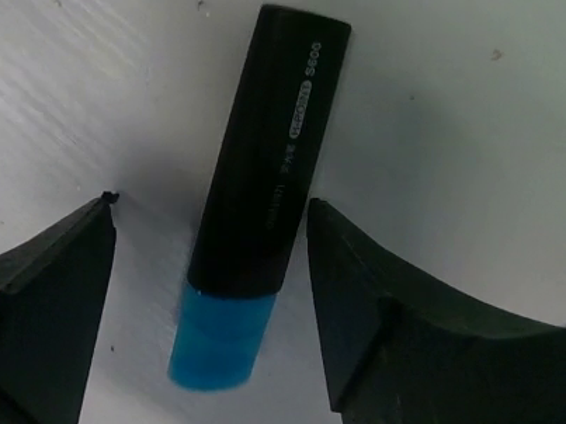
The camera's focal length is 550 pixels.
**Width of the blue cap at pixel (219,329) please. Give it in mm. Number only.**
23

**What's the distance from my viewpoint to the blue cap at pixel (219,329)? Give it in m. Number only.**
0.148

